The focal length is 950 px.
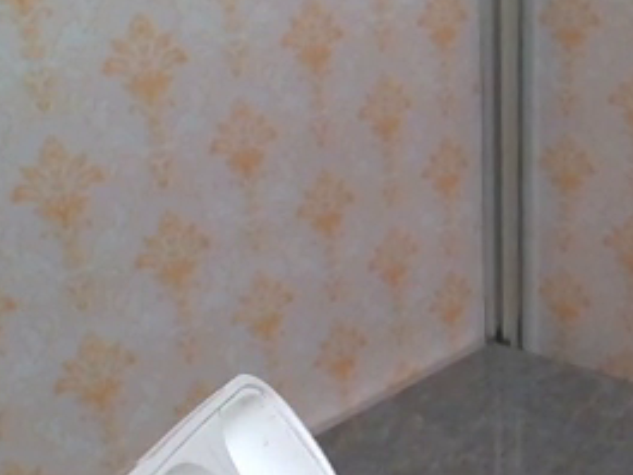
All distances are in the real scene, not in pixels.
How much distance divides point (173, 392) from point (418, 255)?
0.26 meters

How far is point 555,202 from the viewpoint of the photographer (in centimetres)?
85.0

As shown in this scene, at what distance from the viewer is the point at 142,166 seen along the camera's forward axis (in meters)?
0.63

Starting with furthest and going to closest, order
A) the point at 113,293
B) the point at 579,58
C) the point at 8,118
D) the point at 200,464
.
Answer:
1. the point at 579,58
2. the point at 113,293
3. the point at 8,118
4. the point at 200,464

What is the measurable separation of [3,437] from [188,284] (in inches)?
6.23

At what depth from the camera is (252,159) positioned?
690 mm

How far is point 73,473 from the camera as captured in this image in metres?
0.62

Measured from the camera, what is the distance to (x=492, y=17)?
822mm

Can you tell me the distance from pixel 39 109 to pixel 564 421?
429 millimetres

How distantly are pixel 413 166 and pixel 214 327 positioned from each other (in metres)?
0.23

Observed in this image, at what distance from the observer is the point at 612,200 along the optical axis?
31.66 inches

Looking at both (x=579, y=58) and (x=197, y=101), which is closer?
(x=197, y=101)

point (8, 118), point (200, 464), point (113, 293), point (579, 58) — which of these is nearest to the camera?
point (200, 464)

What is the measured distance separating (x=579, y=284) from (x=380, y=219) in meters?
0.20

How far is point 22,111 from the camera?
57.2cm

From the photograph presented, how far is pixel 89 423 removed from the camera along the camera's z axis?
2.057 feet

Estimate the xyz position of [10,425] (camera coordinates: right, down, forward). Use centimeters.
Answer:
(-18.7, 11.7, 59.1)

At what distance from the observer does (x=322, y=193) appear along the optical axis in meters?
0.74

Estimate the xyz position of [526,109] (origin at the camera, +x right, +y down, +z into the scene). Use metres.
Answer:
(0.186, -0.112, 0.838)

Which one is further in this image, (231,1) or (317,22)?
(317,22)

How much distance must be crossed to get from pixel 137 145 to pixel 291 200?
0.447 ft

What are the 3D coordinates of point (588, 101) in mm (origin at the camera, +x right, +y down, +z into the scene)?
(231, -114, 801)

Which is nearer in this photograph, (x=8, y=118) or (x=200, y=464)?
(x=200, y=464)
